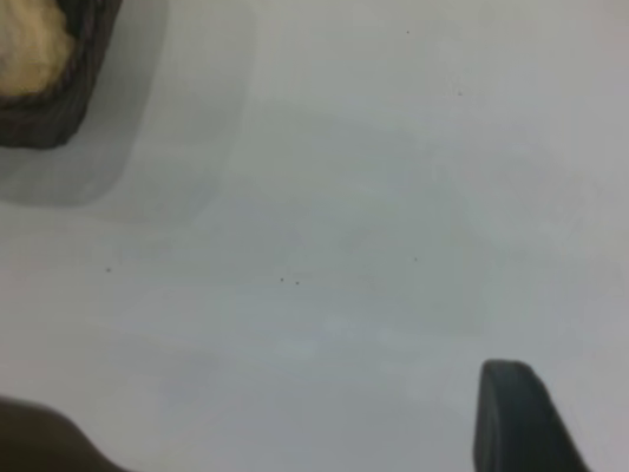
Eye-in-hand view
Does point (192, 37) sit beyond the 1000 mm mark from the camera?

No

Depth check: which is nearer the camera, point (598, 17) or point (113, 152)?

point (113, 152)

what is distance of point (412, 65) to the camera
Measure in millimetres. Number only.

522

